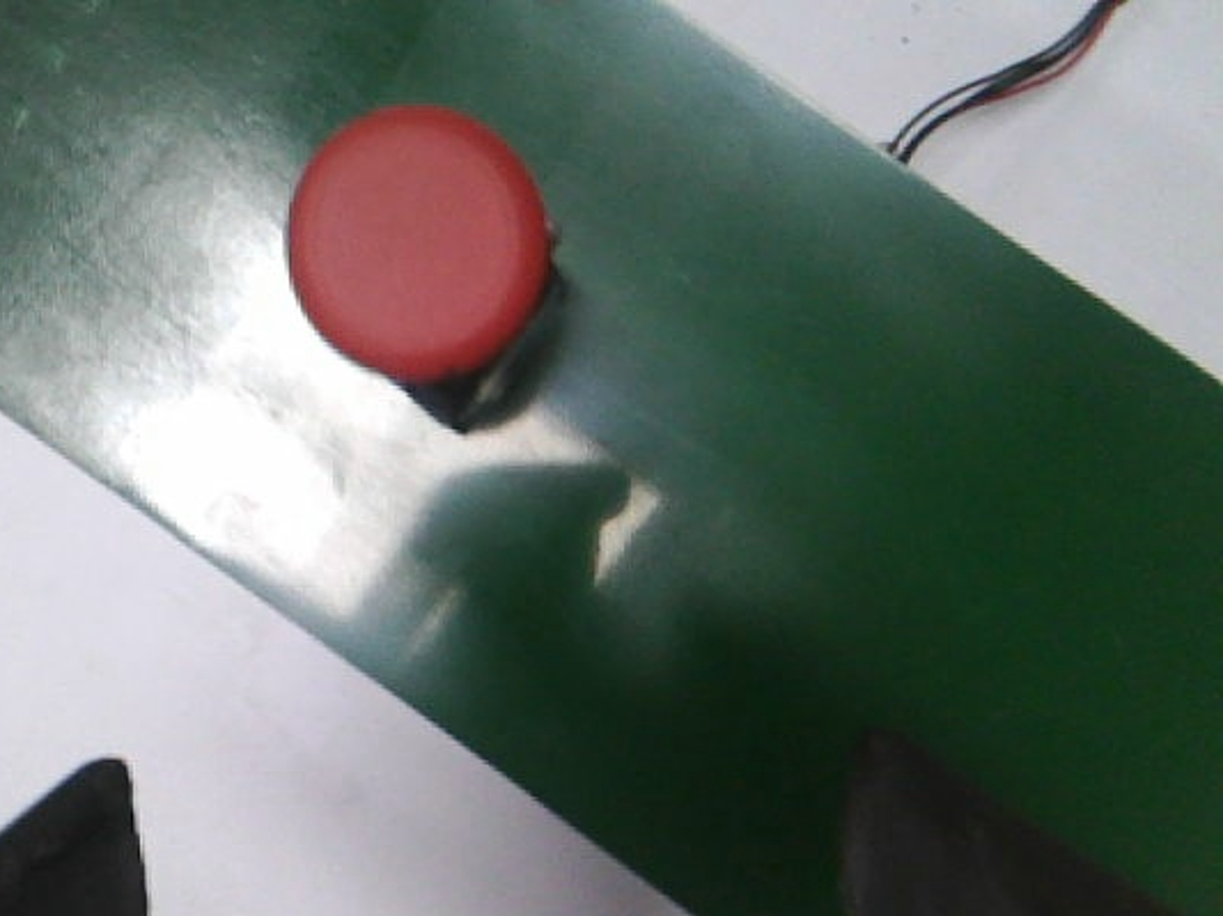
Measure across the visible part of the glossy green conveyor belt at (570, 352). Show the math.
Real size ≈ 14.5 cm
Opposite edges: (350, 658), (765, 83)
Apparent size = √((765 - 350)² + (658 - 83)²) = 709 px
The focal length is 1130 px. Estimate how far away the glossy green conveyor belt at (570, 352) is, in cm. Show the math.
Distance = focal length · real size / apparent size = 1130 · 14.5 / 709 = 23.1 cm
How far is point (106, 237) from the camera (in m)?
0.238
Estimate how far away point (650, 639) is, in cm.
23.3
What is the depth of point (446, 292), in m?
0.145
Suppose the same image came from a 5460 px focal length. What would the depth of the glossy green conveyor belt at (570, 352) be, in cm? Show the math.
Distance = focal length · real size / apparent size = 5460 · 14.5 / 709 = 111.7 cm
